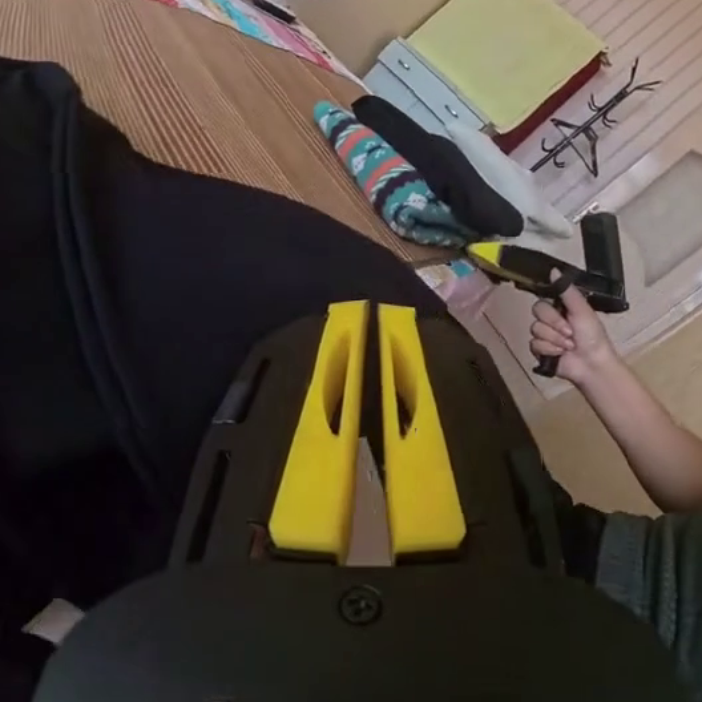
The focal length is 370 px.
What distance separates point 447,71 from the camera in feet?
5.97

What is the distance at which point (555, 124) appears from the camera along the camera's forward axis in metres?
1.80

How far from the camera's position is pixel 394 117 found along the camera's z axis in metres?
0.63

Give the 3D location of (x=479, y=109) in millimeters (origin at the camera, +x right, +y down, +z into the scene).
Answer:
(708, -1340, 1740)

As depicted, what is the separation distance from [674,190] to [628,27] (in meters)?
1.17

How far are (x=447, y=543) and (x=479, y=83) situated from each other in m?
2.44

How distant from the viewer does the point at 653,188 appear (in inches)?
66.44

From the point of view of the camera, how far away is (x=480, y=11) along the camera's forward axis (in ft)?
5.28

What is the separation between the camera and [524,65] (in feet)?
5.31

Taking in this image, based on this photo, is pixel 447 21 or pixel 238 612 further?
pixel 447 21

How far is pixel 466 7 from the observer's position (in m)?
1.64

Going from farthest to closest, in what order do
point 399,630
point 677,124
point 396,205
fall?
point 677,124
point 396,205
point 399,630

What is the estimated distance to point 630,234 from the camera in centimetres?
185.9

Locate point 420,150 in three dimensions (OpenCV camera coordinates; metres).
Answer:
(0.126, -0.366, 0.618)

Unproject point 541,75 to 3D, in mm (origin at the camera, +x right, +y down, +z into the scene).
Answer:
(1080, -1562, 1594)

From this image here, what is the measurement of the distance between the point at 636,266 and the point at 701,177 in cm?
74.4

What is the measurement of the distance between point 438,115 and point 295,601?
91.41 inches

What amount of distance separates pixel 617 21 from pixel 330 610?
10.177 ft

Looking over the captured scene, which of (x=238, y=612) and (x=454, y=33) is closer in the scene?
(x=238, y=612)

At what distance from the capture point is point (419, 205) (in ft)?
1.97

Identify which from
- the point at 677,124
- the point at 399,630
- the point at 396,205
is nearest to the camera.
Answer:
the point at 399,630

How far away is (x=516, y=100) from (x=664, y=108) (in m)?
1.01

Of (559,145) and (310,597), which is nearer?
(310,597)
